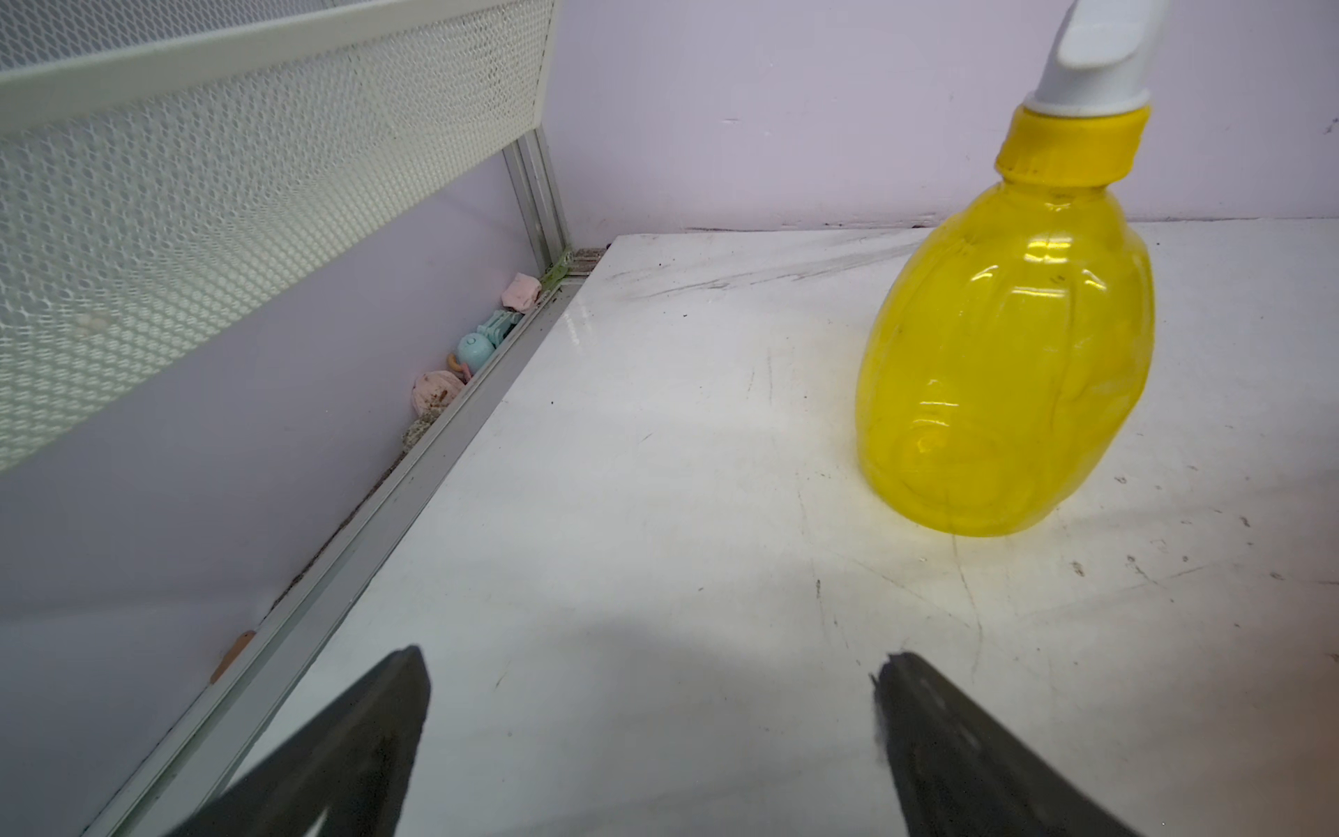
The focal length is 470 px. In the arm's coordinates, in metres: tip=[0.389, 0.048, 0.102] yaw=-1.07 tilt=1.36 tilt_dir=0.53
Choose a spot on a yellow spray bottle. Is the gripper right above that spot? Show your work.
Yellow spray bottle: at (1011, 341)
Where the gripper would land: (700, 804)
Gap right in the picture: about 0.110 m
Gap up in the picture: about 0.081 m
Picture right, in the arm's axes = (cos(yaw), sin(yaw)) = (cos(-1.07), sin(-1.07)) = (0.480, -0.877)
Picture up, in the arm's axes = (-sin(yaw), cos(yaw)) = (0.877, 0.480)
Move = gap right * picture right + gap up * picture up = 0.110 * (0.480, -0.877) + 0.081 * (0.877, 0.480) = (0.124, -0.058) m
Goal = tip + move = (0.389, 0.048) + (0.124, -0.058) = (0.513, -0.010) m
Length of the move = sqrt(0.124^2 + (-0.058)^2) = 0.137 m
Lined up (within 0.02 m)? 0.137 >= 0.02, so no
